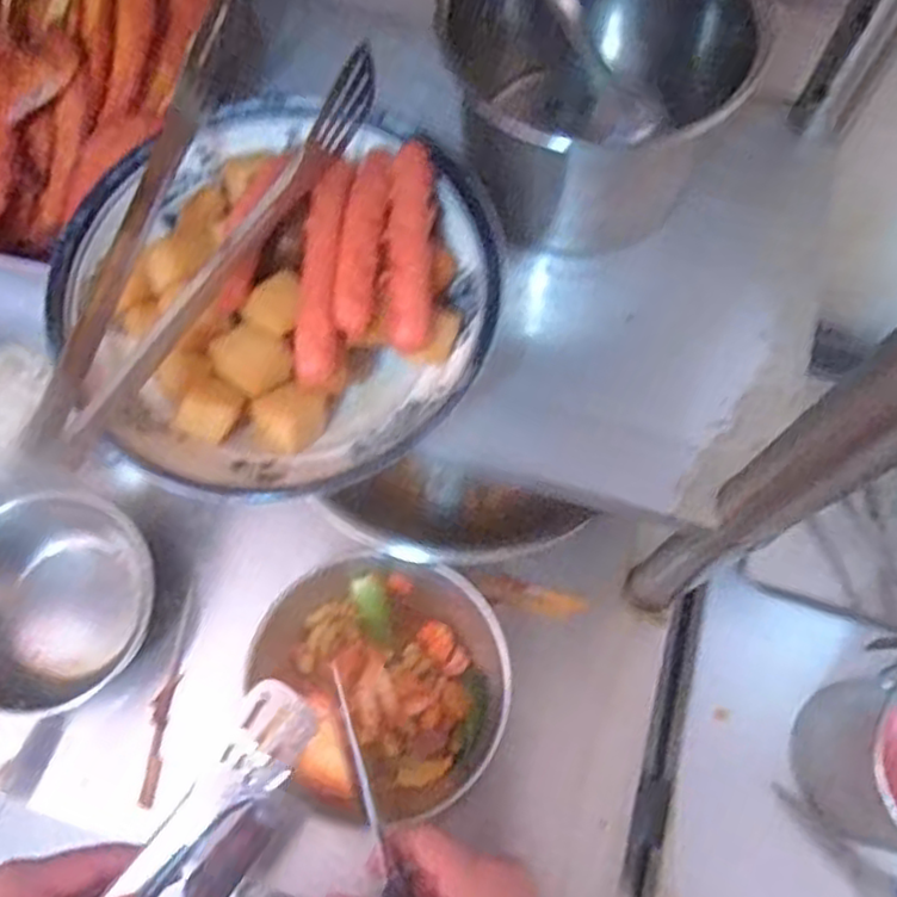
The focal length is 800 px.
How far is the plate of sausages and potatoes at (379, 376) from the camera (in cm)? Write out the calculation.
Opposite edges: (45, 294), (503, 294)
True size ≈ 22.6 cm
Size in the image = 503 − 45 = 458 px
Depth = focal length × true size ÷ size in the image = 800 × 22.6 ÷ 458 = 39.5 cm
